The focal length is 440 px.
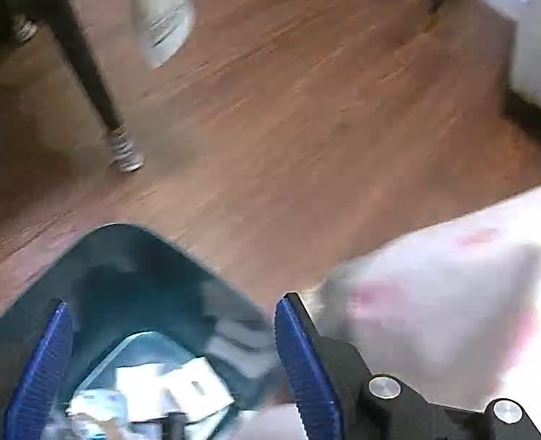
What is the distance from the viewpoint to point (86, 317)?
0.49 meters

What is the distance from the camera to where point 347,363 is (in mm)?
94

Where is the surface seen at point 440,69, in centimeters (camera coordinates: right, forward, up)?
(46.2, 105.7, 37.6)

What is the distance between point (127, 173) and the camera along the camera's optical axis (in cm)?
76.4

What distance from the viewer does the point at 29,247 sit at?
65.9 cm

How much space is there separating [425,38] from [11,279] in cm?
116.7

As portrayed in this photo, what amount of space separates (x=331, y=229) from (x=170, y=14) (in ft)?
1.48

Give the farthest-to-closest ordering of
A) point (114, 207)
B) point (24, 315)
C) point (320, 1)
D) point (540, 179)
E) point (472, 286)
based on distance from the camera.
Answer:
1. point (320, 1)
2. point (540, 179)
3. point (114, 207)
4. point (24, 315)
5. point (472, 286)

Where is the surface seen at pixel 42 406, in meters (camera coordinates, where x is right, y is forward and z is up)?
(-0.048, 0.083, -0.043)

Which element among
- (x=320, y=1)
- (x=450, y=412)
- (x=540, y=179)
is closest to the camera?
(x=450, y=412)

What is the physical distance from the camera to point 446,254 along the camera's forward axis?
0.753 feet

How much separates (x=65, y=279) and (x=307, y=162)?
1.770 ft

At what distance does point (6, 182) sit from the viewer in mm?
715

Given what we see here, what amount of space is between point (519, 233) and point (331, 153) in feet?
2.23

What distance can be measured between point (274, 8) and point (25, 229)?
85.0 centimetres

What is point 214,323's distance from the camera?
0.50 meters

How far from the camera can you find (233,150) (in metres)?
0.82

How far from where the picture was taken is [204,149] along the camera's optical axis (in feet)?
2.67

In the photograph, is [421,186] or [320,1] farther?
[320,1]

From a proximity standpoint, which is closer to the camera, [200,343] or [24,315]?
[24,315]

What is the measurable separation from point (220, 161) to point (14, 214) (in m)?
0.39

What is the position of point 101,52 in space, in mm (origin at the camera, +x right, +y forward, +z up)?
(-387, 929, 394)

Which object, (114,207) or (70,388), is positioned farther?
(114,207)
